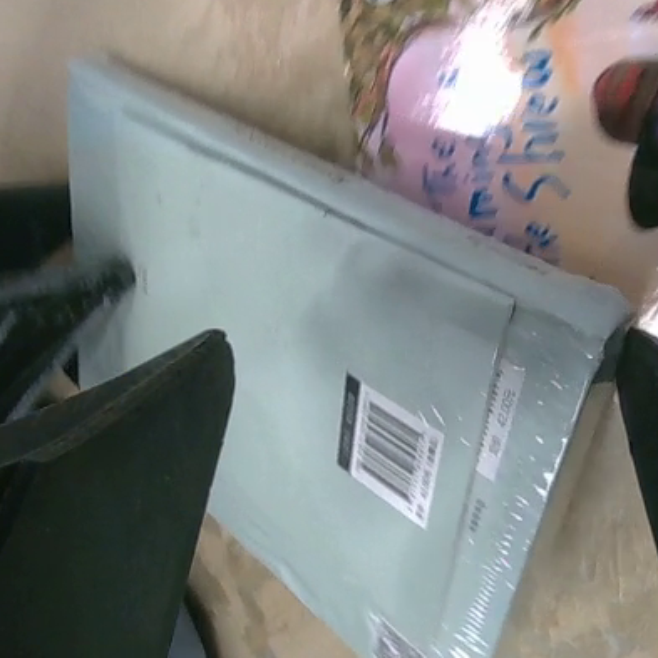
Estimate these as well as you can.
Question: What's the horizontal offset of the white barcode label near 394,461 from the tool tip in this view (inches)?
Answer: Estimate: 0.3 inches left.

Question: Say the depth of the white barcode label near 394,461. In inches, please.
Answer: Depth: 6.8 inches.

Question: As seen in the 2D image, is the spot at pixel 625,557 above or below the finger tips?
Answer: In the 2D image, the spot at pixel 625,557 is below the finger tips.

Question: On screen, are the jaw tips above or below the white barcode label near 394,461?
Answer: The jaw tips appear above the white barcode label near 394,461 in the photo.

